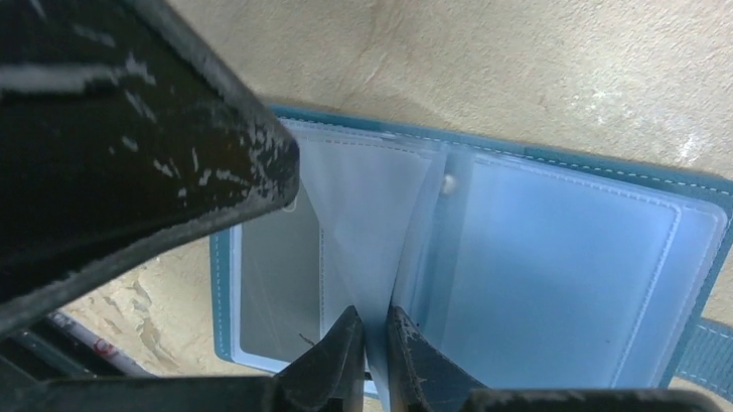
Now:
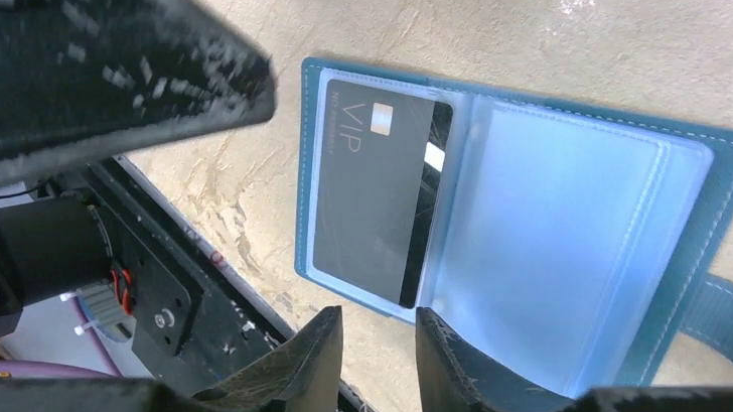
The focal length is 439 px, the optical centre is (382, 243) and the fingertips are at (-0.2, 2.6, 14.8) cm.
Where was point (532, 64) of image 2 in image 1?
[530, 120]
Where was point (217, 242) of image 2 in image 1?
[109, 332]
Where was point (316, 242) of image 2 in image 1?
[243, 319]
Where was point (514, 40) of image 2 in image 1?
[508, 92]
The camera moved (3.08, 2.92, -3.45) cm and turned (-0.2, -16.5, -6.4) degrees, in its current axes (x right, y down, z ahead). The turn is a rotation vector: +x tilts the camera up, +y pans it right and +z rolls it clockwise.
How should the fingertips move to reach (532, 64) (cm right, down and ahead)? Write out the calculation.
Same point in image 1: (530, 120)
Lens distortion: small
Corrected for the turn = (530, 120) rotated by (0.2, 16.5, 6.4) degrees = (707, 126)
Disparity in x = 707 - 532 = 175 px
Pixels from centre = 707 - 382 = 325 px
Depth = (focal length * move right - pixels from centre * move ahead) / disparity = (439 * 3.08 - 325 * (-3.45)) / 175 = (1352.12 - (-1121.25)) / 175 = 2473.37 / 175 = 14.1 cm
Right of the camera = (x - centre x) * depth / focal length = (532 - 382) * 14.1 / 439 = 4.8 cm
Down from the camera = (y - centre y) * depth / focal length = (64 - 243) * 14.1 / 439 = -5.7 cm
Offset = (right, down, depth) - fingertips = (4.8, -5.7, 14.1) - (-0.2, 2.6, 14.8) = (5.0, -8.3, -0.7) cm
Would closing now pinch that exact spot? no
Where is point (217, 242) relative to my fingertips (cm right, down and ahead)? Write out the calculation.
Same point in image 1: (109, 332)
Lens distortion: small
Corrected for the turn = (109, 332) rotated by (0.2, 16.5, 6.4) degrees = (254, 299)
Disparity in y = 299 - 242 = 57 px
Pixels from centre = 299 - 243 = 56 px
Depth = (focal length * move down - pixels from centre * move ahead) / disparity = (439 * 2.92 - 56 * (-3.45)) / 57 = (1281.88 - (-193.2)) / 57 = 1475.08 / 57 = 25.9 cm
Right of the camera = (x - centre x) * depth / focal length = (217 - 382) * 25.9 / 439 = -9.7 cm
Down from the camera = (y - centre y) * depth / focal length = (242 - 243) * 25.9 / 439 = -0.1 cm
Offset = (right, down, depth) - fingertips = (-9.7, -0.1, 25.9) - (-0.2, 2.6, 14.8) = (-9.5, -2.7, 11.1) cm
Would closing now pinch that exact spot? no
